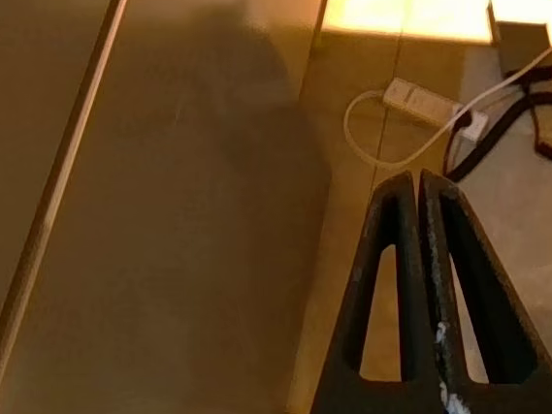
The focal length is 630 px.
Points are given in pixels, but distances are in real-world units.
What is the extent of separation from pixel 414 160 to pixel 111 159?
2.606ft

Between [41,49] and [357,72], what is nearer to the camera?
[41,49]

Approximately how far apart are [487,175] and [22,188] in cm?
93.5

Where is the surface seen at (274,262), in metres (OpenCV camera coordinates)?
(0.001, 0.078, 0.891)

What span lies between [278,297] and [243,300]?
159 millimetres

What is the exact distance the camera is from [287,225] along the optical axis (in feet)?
3.09

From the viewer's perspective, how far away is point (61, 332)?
16.57 inches

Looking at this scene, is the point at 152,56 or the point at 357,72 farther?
the point at 357,72

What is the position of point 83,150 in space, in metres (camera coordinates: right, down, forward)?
(-0.122, -0.036, 0.427)

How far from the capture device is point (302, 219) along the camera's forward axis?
3.386 ft

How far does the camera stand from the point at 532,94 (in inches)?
45.27

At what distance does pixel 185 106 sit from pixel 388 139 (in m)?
0.70

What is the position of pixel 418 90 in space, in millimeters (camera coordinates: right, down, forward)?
(280, -227, 1203)

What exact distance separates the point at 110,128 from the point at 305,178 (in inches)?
23.07

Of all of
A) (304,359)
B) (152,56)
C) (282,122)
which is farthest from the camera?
(304,359)

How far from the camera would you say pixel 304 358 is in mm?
1088

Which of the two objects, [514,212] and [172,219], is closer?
[172,219]

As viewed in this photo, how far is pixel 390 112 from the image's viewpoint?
122.4cm

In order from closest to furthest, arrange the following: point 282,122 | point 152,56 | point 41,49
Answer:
1. point 41,49
2. point 152,56
3. point 282,122

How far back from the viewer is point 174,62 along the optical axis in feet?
1.77

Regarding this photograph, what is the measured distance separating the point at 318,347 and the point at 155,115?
26.35 inches

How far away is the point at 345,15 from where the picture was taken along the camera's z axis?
132.7 centimetres

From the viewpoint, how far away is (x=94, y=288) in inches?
17.87
